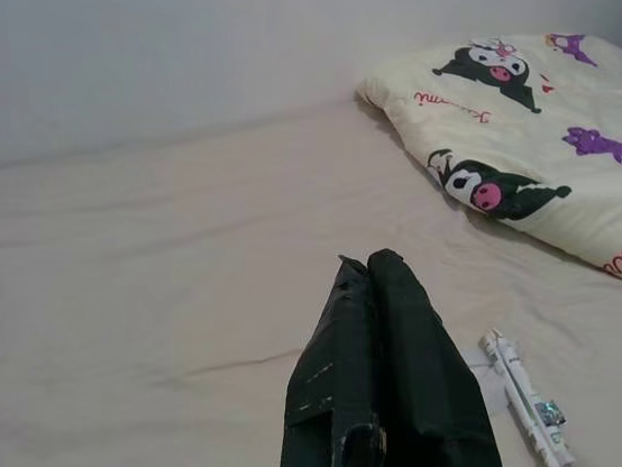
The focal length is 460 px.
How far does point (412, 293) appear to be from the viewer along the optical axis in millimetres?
83

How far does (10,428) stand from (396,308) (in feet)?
1.80

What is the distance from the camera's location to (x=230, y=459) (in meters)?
0.44

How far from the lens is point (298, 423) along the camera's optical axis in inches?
2.68

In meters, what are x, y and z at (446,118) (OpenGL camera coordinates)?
(0.240, 0.205, -0.805)

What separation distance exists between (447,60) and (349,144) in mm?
282

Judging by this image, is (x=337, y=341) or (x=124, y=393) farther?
(x=124, y=393)

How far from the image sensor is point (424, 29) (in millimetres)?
983

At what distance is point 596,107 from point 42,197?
1036 millimetres

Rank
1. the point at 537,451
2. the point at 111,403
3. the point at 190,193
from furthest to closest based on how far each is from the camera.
the point at 190,193, the point at 111,403, the point at 537,451

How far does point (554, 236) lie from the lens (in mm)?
605

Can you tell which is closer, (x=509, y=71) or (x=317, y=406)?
(x=317, y=406)

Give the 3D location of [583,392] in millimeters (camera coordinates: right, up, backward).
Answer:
(283, -165, -468)

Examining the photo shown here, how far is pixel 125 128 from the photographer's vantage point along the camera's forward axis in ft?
2.97

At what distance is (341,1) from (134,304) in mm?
685

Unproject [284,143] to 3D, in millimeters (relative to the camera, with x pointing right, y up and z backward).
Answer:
(-51, 178, -900)

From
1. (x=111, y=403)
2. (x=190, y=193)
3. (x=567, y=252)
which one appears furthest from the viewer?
(x=190, y=193)

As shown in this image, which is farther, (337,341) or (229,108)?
(229,108)

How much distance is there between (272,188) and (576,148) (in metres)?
0.52

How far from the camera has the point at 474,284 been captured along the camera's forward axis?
593mm

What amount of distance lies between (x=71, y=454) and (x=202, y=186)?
1.519ft

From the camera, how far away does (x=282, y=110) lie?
98.5 centimetres

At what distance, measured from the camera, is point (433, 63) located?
0.93 m
